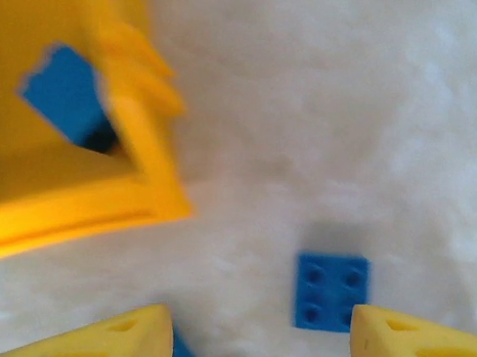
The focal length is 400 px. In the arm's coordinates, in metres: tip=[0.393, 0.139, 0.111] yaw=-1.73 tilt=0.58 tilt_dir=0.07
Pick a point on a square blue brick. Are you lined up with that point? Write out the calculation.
Square blue brick: at (331, 289)
Spot straight below the gripper: (290, 270)
Gap right in the picture ≈ 0.018 m
Gap up in the picture ≈ -0.005 m
Picture right, in the arm's axes = (cos(yaw), sin(yaw)) = (cos(-1.73), sin(-1.73)) = (-0.159, -0.987)
Picture up, in the arm's axes = (-sin(yaw), cos(yaw)) = (0.987, -0.159)
Move = gap right · picture right + gap up · picture up = 0.018 · (-0.159, -0.987) + (-0.005) · (0.987, -0.159) = (-0.008, -0.017) m
New position = tip + move = (0.393, 0.139) + (-0.008, -0.017) = (0.385, 0.122) m
Distance to move = √((-0.008)² + (-0.017)²) = 0.019 m
Lined up (within 0.02 m)? 0.019 < 0.02, so yes
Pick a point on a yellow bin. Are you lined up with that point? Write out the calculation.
Yellow bin: at (66, 211)
Spot straight below the gripper: (290, 270)
Gap right in the picture ≈ -0.091 m
Gap up in the picture ≈ 0.028 m
Picture right, in the arm's axes = (cos(yaw), sin(yaw)) = (cos(-1.73), sin(-1.73)) = (-0.159, -0.987)
Picture up, in the arm's axes = (-sin(yaw), cos(yaw)) = (0.987, -0.159)
Move = gap right · picture right + gap up · picture up = -0.091 · (-0.159, -0.987) + 0.028 · (0.987, -0.159) = (0.042, 0.085) m
New position = tip + move = (0.393, 0.139) + (0.042, 0.085) = (0.435, 0.224) m
Distance to move = √(0.042² + 0.085²) = 0.095 m
Lined up (within 0.02 m)? 0.095 ≥ 0.02, so no
